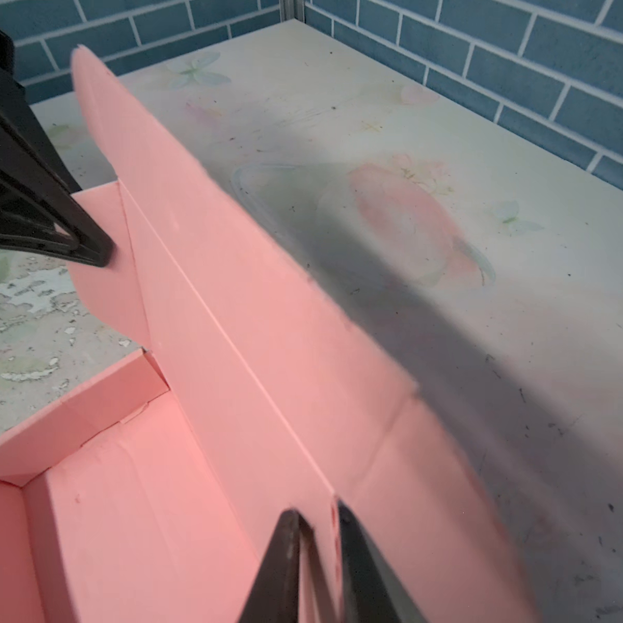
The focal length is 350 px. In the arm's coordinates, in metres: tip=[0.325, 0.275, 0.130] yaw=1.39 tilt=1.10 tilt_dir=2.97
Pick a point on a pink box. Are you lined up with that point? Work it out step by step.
Pink box: at (123, 500)
Spot straight below the gripper: (307, 531)
Offset right in the image ≈ -0.111 m
Offset up in the image ≈ 0.030 m
Image right, in the arm's axes = (cos(yaw), sin(yaw)) = (cos(1.39), sin(1.39)) = (0.180, 0.984)
Image up, in the arm's axes = (-sin(yaw), cos(yaw)) = (-0.984, 0.180)
Move = offset right * image right + offset up * image up = -0.111 * (0.180, 0.984) + 0.030 * (-0.984, 0.180) = (-0.050, -0.104) m
New position = tip + move = (0.325, 0.275) + (-0.050, -0.104) = (0.275, 0.171) m
Length of the move = sqrt((-0.050)^2 + (-0.104)^2) = 0.115 m
Lined up (within 0.02 m)? 0.115 >= 0.02, so no
